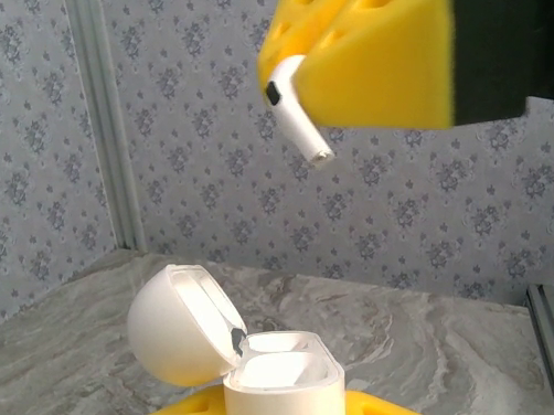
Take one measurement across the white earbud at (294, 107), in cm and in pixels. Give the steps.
Physical size: about 2.2 cm
Opposite edges: (281, 63), (311, 163)
Size in pixels = sqrt((311 - 281)^2 + (163 - 63)^2) = 104 px
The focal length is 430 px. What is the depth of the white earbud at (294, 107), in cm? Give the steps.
Distance = focal length * physical size / size in pixels = 430 * 2.2 / 104 = 9.1 cm
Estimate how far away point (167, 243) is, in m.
0.89
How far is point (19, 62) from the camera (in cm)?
62.5
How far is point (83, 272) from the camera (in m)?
0.75
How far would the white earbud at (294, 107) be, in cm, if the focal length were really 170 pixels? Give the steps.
Distance = focal length * physical size / size in pixels = 170 * 2.2 / 104 = 3.6 cm
